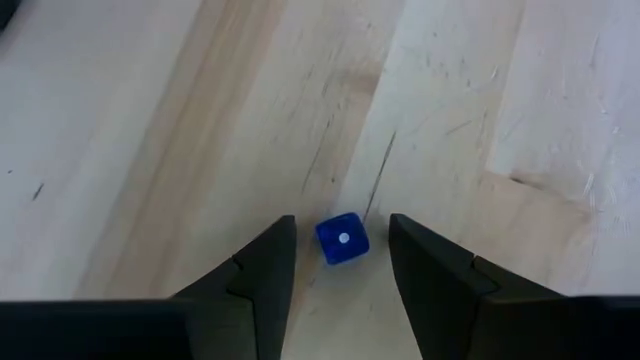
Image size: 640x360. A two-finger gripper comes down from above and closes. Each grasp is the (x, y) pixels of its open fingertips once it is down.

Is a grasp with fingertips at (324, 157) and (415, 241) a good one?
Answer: No

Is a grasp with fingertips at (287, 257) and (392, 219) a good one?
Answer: Yes

